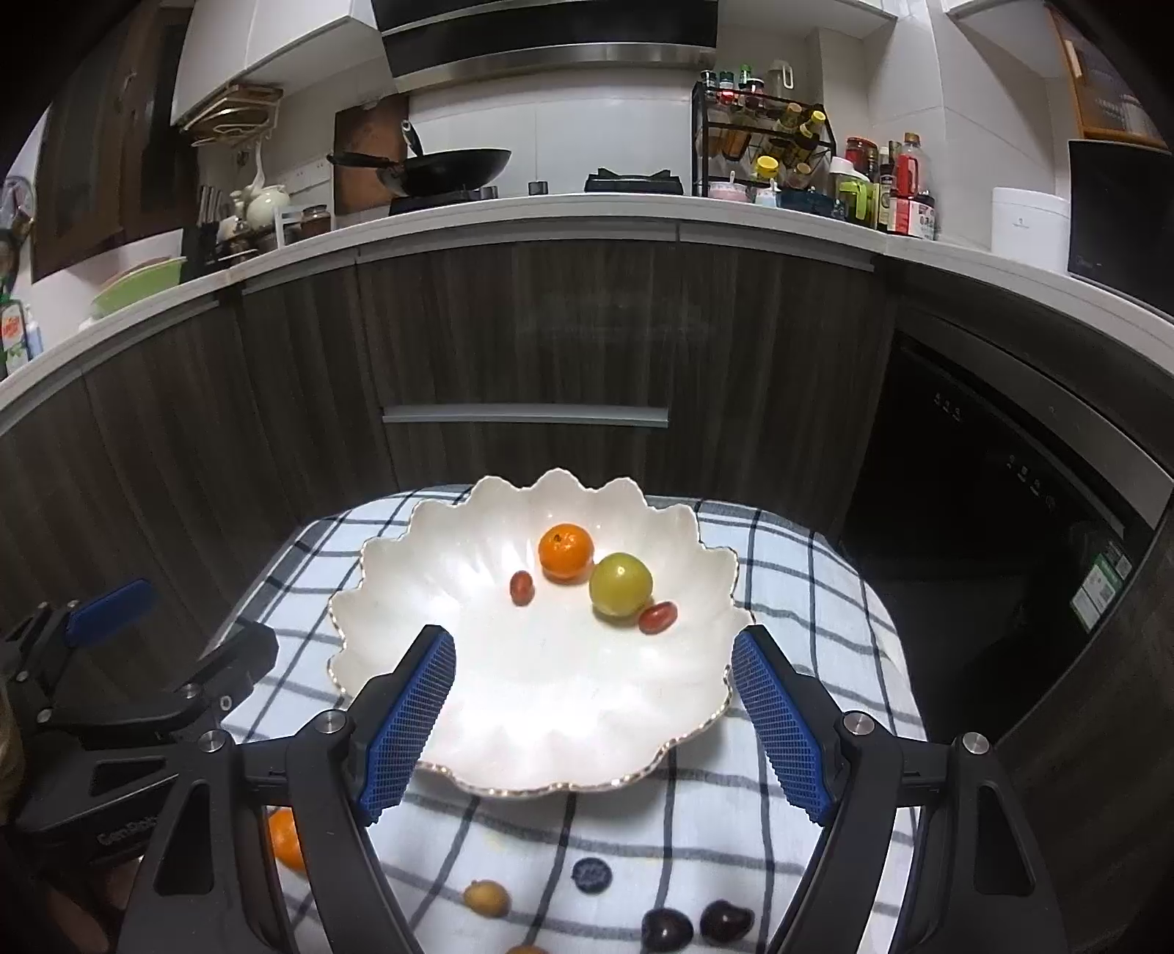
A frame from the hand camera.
width of the orange mandarin (inches)? Number only.
1.8

If I drew a straight line from the checked cloth at pixel [807, 587] to the white scalloped bowl at pixel [529, 704], how long would it be (inches)? Number only.
10.0

Which of the orange mandarin and the blueberry is at the front, depth-wise?
blueberry

How far does the checked cloth lie from the point of view of this shot (inches)? Number only.
14.4

